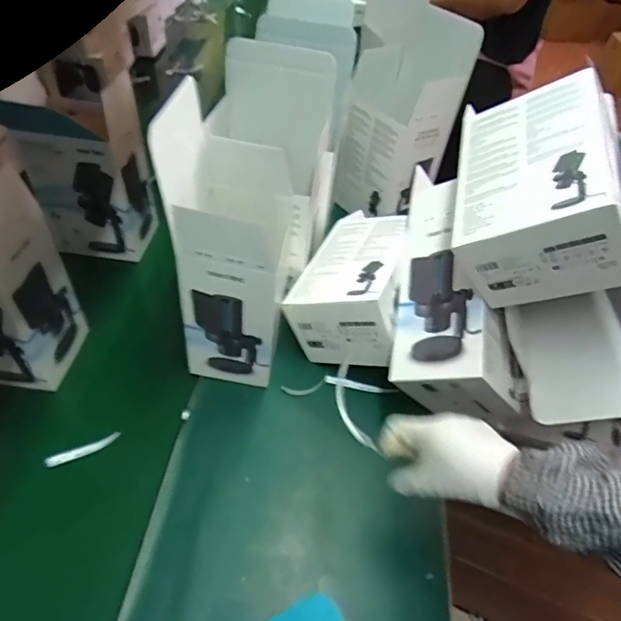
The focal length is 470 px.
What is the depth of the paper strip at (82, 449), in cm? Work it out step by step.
Edge pixels: (44, 464), (120, 436)
True size ≈ 10.1 cm
Size in pixels = √((120 - 44)² + (464 - 436)²) = 81 px
Distance = focal length × true size / size in pixels = 470 × 10.1 / 81 = 58.6 cm
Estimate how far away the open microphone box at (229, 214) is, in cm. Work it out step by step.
Edge pixels: (192, 77), (248, 384)
True size ≈ 39.7 cm
Size in pixels = √((248 - 192)² + (384 - 77)²) = 312 px
Distance = focal length × true size / size in pixels = 470 × 39.7 / 312 = 59.8 cm
